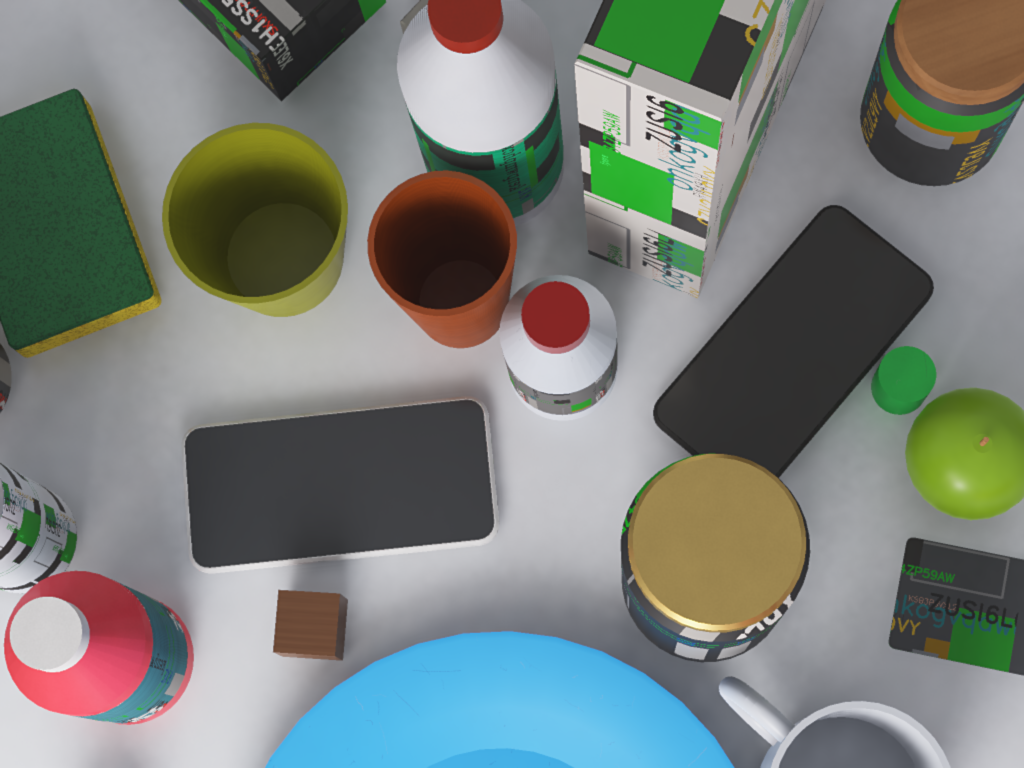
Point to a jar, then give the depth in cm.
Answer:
(712, 556), 88.3 cm

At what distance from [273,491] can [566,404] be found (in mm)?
150

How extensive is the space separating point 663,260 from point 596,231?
0.034m

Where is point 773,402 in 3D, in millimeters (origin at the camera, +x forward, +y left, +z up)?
(1036, -126, -9)

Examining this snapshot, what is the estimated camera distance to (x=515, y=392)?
3.443 feet

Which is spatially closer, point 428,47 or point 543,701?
point 428,47

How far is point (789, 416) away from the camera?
1.034 metres

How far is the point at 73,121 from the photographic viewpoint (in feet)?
3.495

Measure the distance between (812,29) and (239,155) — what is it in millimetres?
291

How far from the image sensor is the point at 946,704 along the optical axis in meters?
1.012

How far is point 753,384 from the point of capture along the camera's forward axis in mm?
1038

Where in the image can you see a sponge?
(64,230)

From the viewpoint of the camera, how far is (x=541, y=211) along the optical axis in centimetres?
106.9

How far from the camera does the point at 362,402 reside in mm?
1055

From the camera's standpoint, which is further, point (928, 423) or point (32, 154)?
point (32, 154)

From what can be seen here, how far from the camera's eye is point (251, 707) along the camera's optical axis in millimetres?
1029

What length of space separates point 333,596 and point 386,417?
94mm

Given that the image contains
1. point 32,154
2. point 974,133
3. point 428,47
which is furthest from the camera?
point 32,154

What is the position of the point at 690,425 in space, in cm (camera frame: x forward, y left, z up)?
(103.6, -8.6, -2.0)
